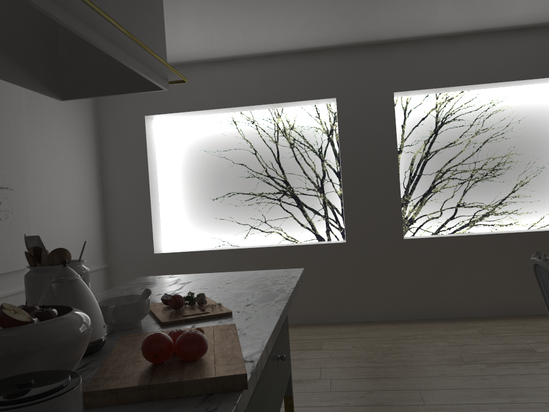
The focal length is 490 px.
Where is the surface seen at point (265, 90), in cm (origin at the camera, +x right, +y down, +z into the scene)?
(-8, -102, 436)

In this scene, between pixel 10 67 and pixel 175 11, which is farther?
pixel 175 11

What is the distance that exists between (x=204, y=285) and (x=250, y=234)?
2625 mm

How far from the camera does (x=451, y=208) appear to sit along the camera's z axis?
4.56 metres

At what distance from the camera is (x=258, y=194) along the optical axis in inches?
189

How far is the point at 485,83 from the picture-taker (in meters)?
4.12

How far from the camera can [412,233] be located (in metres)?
4.61

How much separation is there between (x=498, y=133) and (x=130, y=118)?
3.38 metres

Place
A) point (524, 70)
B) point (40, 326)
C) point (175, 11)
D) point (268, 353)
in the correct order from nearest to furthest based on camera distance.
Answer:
1. point (40, 326)
2. point (268, 353)
3. point (175, 11)
4. point (524, 70)

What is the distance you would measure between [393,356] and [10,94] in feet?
10.1

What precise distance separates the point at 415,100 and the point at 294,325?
235cm

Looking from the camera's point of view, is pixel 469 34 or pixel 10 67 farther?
pixel 469 34

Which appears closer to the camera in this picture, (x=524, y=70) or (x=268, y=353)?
(x=268, y=353)

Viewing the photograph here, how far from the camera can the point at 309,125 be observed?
472cm

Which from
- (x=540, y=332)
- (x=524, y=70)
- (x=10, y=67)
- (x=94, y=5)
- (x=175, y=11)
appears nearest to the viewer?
(x=94, y=5)

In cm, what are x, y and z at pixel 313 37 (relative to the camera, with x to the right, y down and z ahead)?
(31, -135, 395)

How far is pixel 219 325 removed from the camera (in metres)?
1.29

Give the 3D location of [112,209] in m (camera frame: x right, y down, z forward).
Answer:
(-1.49, 0.04, 4.55)

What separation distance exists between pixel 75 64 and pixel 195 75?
2.76m

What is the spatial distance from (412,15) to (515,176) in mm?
1852

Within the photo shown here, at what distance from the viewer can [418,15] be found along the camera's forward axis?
361cm

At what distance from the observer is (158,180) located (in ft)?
16.1

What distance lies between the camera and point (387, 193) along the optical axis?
4.23 m
